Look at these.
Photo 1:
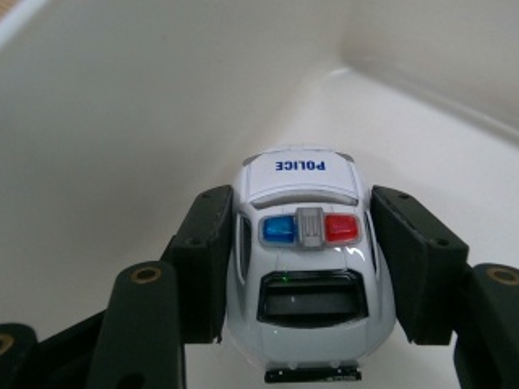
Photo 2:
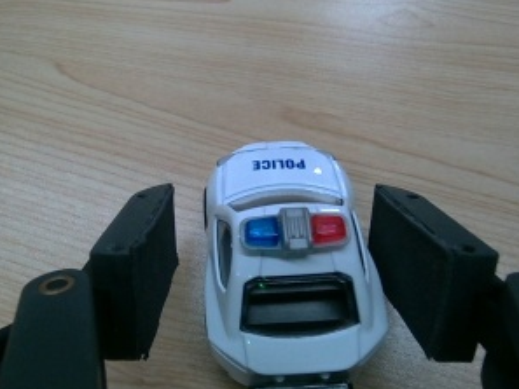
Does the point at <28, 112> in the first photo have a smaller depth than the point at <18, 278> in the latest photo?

Yes.

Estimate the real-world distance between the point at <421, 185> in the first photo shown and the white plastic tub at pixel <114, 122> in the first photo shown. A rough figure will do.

11cm.

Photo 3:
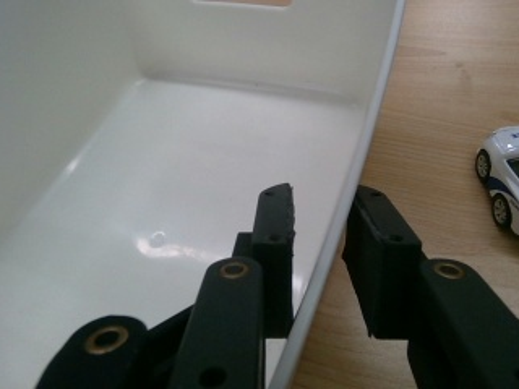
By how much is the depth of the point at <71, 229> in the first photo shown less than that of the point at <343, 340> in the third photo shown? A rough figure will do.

6cm.

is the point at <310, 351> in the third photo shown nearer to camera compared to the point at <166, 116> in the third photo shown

Yes.

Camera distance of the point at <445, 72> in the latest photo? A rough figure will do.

22cm.

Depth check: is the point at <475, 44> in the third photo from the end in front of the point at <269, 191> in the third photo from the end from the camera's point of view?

No.

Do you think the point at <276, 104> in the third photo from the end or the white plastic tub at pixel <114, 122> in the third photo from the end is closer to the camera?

The white plastic tub at pixel <114, 122> in the third photo from the end.

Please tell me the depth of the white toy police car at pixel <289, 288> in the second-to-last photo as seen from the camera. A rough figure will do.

8cm.

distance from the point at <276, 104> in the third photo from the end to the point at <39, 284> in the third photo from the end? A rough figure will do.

10cm.

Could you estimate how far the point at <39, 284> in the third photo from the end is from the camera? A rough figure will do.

9cm.

